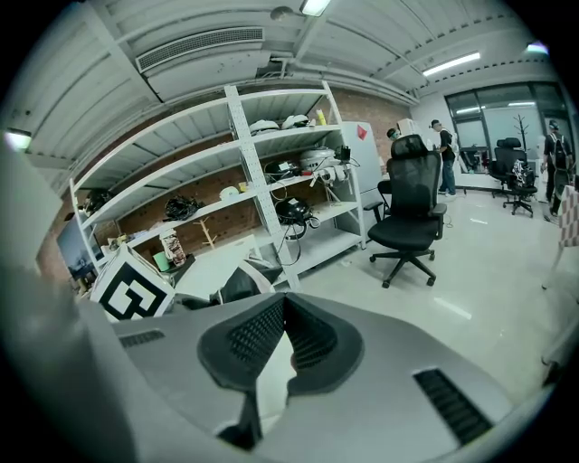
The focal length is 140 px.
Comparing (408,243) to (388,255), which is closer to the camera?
(408,243)

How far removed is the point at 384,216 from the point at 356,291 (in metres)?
0.993

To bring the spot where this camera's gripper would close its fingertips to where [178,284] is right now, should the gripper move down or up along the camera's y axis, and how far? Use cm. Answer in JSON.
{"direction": "down", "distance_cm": 17.5}

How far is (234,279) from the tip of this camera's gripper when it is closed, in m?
0.115

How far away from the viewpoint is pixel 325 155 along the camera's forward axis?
46.65 inches

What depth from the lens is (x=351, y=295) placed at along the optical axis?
1.023m

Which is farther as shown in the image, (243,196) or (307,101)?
(307,101)

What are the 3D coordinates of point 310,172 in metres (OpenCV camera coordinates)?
(0.194, -0.480, 1.113)

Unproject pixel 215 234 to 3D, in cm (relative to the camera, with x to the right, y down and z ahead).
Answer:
(-91.7, 8.3, 161.1)

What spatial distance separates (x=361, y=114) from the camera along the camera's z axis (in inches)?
74.64

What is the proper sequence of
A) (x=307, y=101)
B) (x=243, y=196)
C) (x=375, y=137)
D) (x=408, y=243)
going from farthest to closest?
(x=375, y=137)
(x=307, y=101)
(x=243, y=196)
(x=408, y=243)

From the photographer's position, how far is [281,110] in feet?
4.207

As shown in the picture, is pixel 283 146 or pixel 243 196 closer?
pixel 243 196

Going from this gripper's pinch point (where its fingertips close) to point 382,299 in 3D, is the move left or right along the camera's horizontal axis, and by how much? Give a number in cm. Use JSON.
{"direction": "right", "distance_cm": 73.8}

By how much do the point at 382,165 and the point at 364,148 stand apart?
1.086 meters

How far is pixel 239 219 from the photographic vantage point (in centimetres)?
167.4

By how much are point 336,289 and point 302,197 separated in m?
1.222

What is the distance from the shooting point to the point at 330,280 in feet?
4.151

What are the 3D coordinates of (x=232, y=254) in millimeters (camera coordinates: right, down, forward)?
(-262, 124, 606)

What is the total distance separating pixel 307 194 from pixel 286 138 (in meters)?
0.825

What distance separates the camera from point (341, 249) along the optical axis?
1.449 metres

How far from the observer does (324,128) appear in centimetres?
111.1

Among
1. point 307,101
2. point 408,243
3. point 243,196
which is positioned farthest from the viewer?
point 307,101

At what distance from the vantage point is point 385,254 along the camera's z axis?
115.4 cm

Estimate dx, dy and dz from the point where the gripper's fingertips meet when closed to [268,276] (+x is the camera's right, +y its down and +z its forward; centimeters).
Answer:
(-2.5, 2.4, 10.2)

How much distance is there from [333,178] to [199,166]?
123.6 cm

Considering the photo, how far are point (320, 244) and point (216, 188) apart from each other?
4.698 feet
